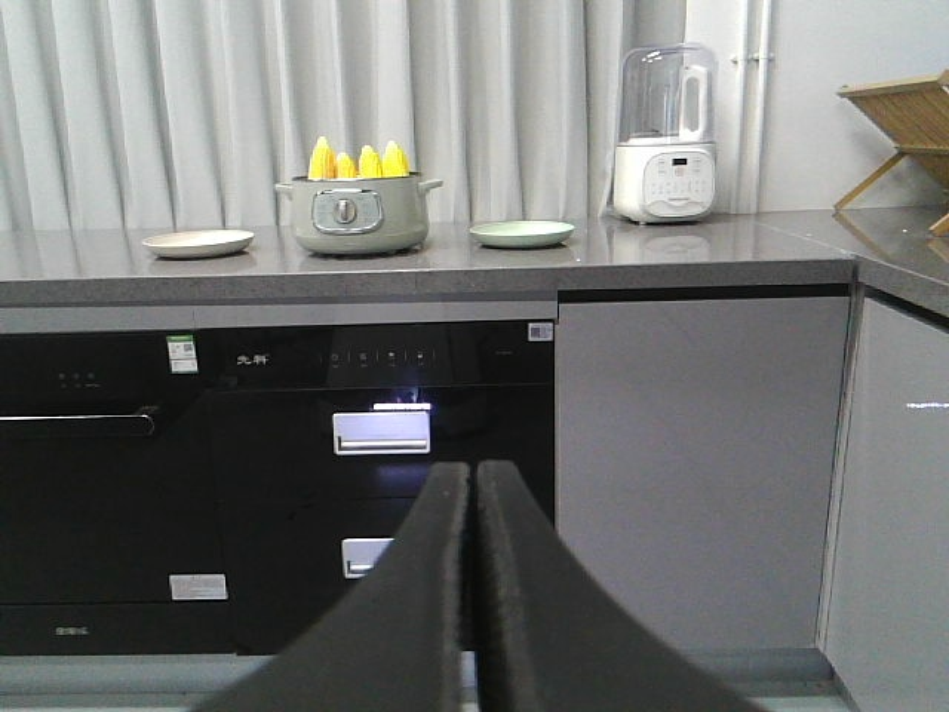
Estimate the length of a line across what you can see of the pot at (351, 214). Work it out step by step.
True size ≈ 23.4 cm
Edges: (293, 216), (426, 213)
Size in the image = √((426 − 293)² + (216 − 213)²) = 133 px
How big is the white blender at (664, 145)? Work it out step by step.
True size ≈ 36.9 cm
Edges: (664, 46), (664, 221)
Size in the image = 221 − 46 = 175 px
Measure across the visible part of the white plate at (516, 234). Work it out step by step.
True size ≈ 18.0 cm
Edges: (472, 234), (570, 234)
Size in the image = 570 − 472 = 98 px
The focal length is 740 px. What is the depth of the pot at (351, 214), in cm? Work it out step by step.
Depth = focal length × true size / size in the image = 740 × 23.4 / 133 = 130.2 cm
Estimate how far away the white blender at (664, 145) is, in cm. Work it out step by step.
Depth = focal length × true size / size in the image = 740 × 36.9 / 175 = 156.0 cm
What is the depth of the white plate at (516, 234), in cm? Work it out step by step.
Depth = focal length × true size / size in the image = 740 × 18.0 / 98 = 135.9 cm
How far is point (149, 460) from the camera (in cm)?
127.2
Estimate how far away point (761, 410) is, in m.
1.228
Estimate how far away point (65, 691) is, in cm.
141.6
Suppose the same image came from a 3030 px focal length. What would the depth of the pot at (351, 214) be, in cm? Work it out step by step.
Depth = focal length × true size / size in the image = 3030 × 23.4 / 133 = 533.1 cm
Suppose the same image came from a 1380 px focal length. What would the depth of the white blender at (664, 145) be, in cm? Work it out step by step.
Depth = focal length × true size / size in the image = 1380 × 36.9 / 175 = 291.0 cm
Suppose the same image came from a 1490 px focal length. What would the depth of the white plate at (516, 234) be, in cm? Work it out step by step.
Depth = focal length × true size / size in the image = 1490 × 18.0 / 98 = 273.7 cm
